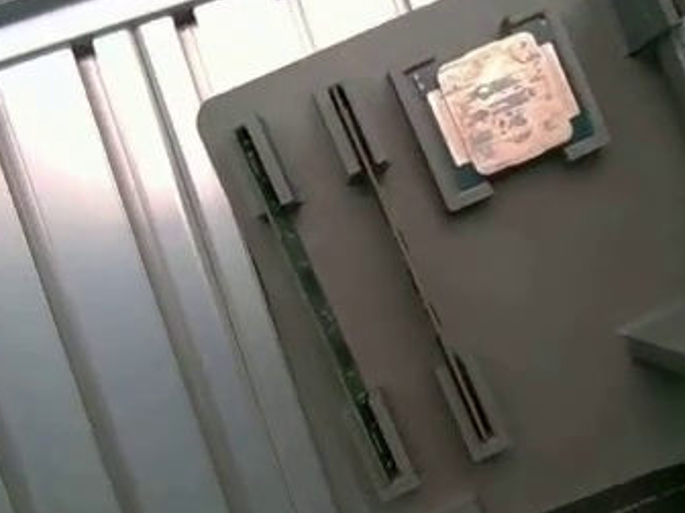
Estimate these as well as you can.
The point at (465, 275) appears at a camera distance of 0.303 m.
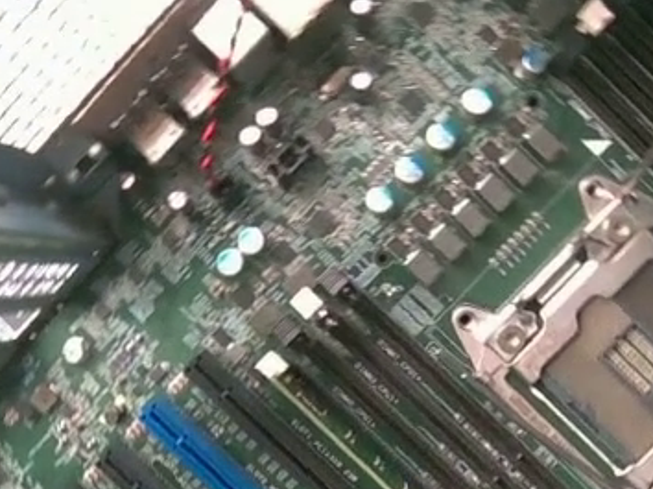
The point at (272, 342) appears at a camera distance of 0.227 m.
